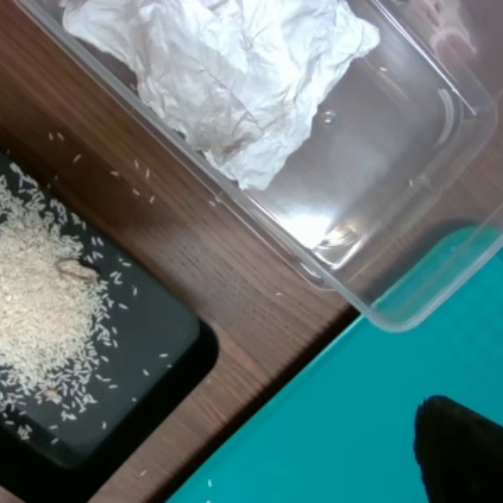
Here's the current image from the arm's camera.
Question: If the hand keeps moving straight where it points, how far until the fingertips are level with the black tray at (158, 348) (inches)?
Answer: 8 in

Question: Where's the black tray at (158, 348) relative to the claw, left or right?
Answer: left

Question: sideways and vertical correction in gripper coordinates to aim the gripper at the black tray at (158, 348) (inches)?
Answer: 1 in left and 6 in down

